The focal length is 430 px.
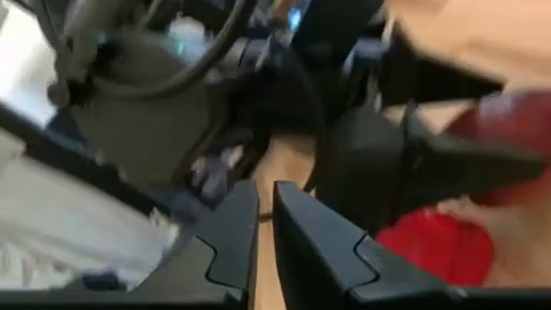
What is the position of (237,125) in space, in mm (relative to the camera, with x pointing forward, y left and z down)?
(244, 22, -17)

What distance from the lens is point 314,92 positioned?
9.07 inches

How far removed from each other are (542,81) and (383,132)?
19.3cm

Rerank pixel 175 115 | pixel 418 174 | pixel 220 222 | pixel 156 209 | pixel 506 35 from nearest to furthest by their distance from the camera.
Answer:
pixel 220 222 < pixel 175 115 < pixel 418 174 < pixel 506 35 < pixel 156 209

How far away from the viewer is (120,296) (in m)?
0.035

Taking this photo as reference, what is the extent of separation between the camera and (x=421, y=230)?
0.300 metres

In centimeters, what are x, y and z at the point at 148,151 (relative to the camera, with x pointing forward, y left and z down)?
(18.8, 5.7, -0.2)

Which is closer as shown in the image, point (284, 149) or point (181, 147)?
point (181, 147)

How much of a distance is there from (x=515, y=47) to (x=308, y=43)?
8.66 inches

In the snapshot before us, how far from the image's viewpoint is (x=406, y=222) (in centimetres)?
30.6

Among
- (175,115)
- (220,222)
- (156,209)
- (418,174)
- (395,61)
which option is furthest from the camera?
(156,209)

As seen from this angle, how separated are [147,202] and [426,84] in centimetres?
70.0

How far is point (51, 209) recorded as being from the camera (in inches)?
131.30

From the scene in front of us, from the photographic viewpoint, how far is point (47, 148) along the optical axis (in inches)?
31.78

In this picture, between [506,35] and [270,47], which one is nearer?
[270,47]

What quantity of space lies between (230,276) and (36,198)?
3795 millimetres

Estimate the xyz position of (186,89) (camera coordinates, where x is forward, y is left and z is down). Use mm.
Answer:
(183, 38, -28)

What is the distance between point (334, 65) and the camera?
23.5 centimetres

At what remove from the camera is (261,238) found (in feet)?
1.901

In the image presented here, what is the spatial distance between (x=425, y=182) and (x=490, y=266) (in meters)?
0.099

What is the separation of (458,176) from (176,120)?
0.137 m

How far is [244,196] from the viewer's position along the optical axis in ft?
0.314

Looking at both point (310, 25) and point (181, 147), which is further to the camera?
point (310, 25)
